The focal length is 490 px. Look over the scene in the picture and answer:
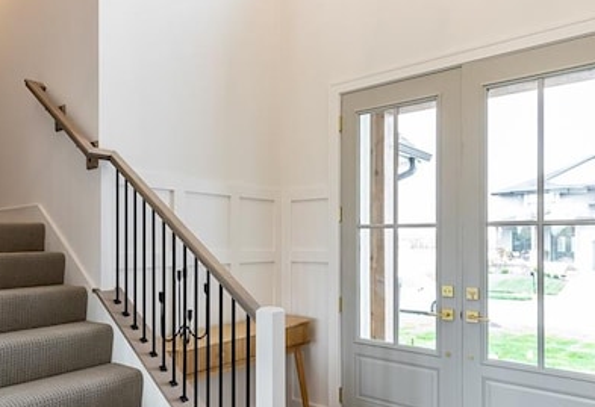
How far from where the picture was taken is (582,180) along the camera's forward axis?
263cm

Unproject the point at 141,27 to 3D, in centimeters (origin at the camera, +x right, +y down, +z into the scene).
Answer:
(-90, -100, 284)

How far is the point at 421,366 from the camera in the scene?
3021 millimetres

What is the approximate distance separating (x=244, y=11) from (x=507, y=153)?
1992 mm

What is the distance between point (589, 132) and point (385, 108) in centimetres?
114

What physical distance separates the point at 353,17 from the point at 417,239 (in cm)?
156

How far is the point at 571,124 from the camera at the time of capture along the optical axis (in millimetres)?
2689

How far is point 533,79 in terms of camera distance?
281 centimetres

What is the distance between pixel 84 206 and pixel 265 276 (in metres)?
1.45

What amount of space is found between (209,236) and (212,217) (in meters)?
0.13

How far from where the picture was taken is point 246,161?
11.4 feet

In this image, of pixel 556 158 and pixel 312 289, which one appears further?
pixel 312 289

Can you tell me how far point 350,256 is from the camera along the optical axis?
11.0ft

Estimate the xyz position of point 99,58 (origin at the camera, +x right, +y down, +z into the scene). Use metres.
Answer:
(-1.06, -0.77, 2.61)

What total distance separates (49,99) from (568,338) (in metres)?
3.09

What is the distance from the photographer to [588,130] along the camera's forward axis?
8.68 feet

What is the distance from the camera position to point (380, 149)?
10.9 feet

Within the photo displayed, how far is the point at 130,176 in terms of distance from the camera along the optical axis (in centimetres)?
233

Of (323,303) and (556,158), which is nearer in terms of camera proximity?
(556,158)

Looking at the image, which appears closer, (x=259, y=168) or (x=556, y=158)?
(x=556, y=158)

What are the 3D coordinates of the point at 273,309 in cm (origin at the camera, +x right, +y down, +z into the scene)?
(-9, 39, 178)
